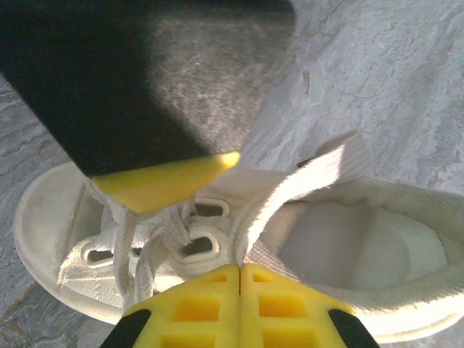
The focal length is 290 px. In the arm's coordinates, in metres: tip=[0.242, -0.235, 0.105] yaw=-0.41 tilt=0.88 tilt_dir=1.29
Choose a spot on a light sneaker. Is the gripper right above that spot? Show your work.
Light sneaker: at (374, 243)
Spot straight below the gripper: (263, 291)
Offset right in the image ≈ 0.050 m
Offset up in the image ≈ 0.014 m
Image right, in the arm's axes = (cos(yaw), sin(yaw)) = (cos(-0.41), sin(-0.41)) = (0.917, -0.399)
Image up, in the arm's axes = (-sin(yaw), cos(yaw)) = (0.399, 0.917)
Move = offset right × image right + offset up × image up = 0.050 × (0.917, -0.399) + 0.014 × (0.399, 0.917) = (0.051, -0.007) m
Goal = tip + move = (0.242, -0.235) + (0.051, -0.007) = (0.293, -0.242) m
Length of the move = √(0.051² + (-0.007)²) = 0.051 m
Lined up (within 0.02 m)? 0.051 ≥ 0.02, so no
